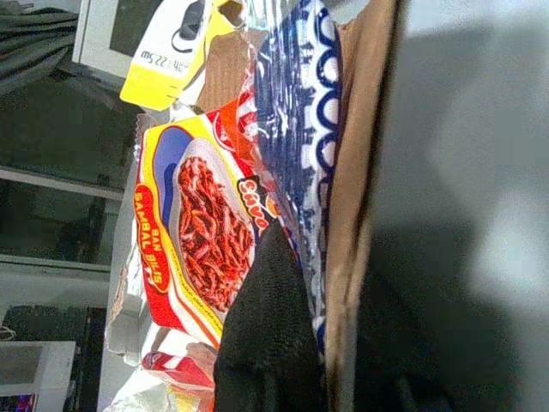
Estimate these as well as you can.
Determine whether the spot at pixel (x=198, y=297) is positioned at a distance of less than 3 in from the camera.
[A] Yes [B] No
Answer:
[B] No
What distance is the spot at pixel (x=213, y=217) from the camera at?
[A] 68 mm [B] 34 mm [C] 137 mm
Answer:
[C] 137 mm
